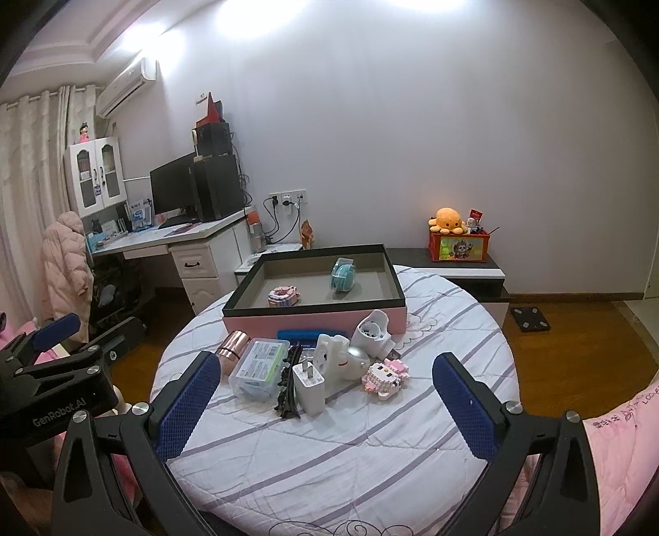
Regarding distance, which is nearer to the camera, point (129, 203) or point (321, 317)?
point (321, 317)

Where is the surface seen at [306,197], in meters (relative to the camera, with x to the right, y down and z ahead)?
(-0.109, -0.522, 1.496)

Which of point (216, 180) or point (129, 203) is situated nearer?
point (216, 180)

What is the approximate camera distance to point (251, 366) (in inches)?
11.59

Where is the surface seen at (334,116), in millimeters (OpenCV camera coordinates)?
(58, -949, 1223)

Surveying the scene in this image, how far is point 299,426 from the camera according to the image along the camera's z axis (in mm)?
244

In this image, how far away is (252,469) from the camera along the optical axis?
19.7 cm

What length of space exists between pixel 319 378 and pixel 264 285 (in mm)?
340

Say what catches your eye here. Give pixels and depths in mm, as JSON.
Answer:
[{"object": "white charger", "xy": [309, 388], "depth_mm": 244}, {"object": "hair clip", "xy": [288, 383], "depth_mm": 276}, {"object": "pink box", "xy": [317, 319], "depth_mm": 363}]

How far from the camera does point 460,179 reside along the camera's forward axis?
1225mm

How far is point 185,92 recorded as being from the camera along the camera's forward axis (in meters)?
1.274

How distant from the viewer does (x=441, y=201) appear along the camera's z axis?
1311 mm

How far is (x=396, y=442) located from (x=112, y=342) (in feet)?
0.826

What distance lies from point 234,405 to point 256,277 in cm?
30.1

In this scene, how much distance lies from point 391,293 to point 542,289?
170.4cm

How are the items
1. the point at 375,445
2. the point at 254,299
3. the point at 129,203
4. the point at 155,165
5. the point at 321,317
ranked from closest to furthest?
the point at 375,445, the point at 321,317, the point at 254,299, the point at 155,165, the point at 129,203

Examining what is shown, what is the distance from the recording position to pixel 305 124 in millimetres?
1279

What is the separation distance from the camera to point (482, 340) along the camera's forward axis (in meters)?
0.313
